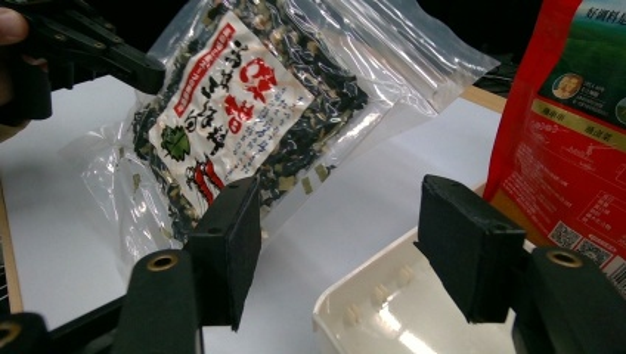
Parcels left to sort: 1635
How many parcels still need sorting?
1635 parcels
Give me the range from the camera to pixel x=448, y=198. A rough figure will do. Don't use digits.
eighty-five millimetres
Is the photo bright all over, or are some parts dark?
The table is lit, but the background is dark.
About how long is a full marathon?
About 42.2 kilometres
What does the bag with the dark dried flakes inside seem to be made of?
It seems to be made of clear plastic.
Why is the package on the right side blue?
It isn't blue; it's mostly red.
